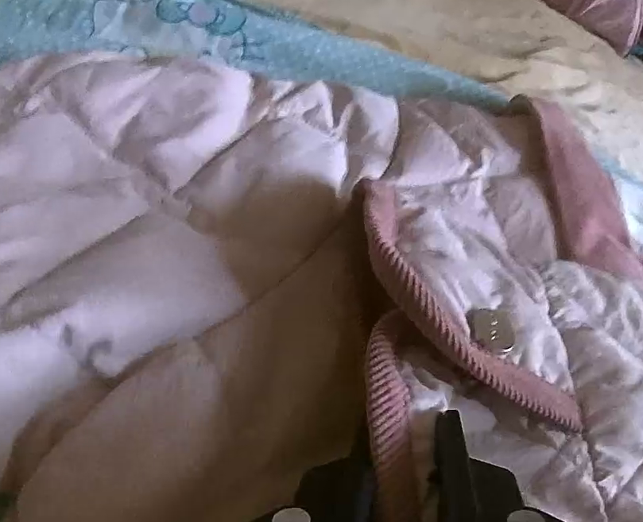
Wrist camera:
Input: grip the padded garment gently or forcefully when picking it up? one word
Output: Gently
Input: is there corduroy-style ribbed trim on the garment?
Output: Yes, it has ribbed trim along its edges.
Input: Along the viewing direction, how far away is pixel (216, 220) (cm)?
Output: 15.1cm
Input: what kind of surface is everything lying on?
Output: soft fabric, like bedding
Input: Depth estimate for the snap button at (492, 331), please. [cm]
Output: 12.6cm
